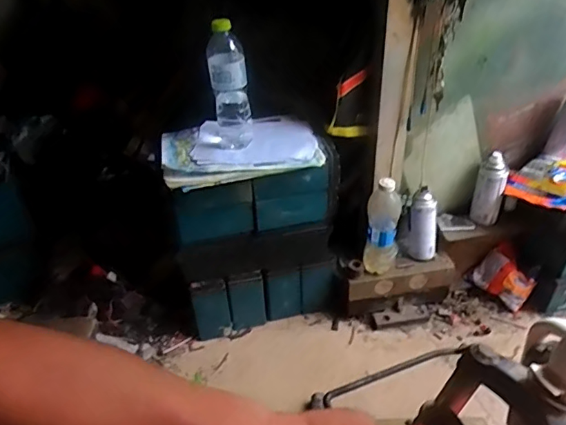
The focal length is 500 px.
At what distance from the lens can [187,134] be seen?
0.991 m

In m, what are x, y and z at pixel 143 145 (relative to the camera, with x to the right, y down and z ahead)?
(-0.348, -0.169, 1.241)

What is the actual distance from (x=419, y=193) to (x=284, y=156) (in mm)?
336

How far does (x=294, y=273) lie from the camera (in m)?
1.077

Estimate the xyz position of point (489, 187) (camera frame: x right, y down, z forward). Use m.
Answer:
(0.453, -0.055, 1.088)

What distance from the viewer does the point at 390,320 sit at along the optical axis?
1.119 meters

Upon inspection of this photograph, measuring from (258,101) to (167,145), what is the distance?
2.149ft

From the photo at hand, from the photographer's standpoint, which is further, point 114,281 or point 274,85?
point 274,85

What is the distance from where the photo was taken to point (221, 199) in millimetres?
912

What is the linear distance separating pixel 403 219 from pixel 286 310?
13.33 inches

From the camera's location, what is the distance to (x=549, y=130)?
1094 mm

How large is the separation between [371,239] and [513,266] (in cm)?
35.6

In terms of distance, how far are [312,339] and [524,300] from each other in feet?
1.612

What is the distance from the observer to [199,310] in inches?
41.60

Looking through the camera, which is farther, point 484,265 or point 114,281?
point 484,265

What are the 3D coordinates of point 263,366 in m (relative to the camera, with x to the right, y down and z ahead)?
(-0.043, 0.335, 1.076)

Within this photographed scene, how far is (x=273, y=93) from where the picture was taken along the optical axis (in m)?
1.551

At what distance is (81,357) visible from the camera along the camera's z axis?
34.1 centimetres

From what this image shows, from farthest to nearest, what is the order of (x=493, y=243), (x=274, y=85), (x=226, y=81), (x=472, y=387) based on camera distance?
(x=274, y=85) → (x=493, y=243) → (x=226, y=81) → (x=472, y=387)

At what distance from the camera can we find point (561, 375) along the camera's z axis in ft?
1.419

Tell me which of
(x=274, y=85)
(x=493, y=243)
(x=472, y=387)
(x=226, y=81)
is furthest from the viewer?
(x=274, y=85)

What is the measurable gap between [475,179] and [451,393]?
0.686 m

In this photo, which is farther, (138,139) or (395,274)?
(138,139)
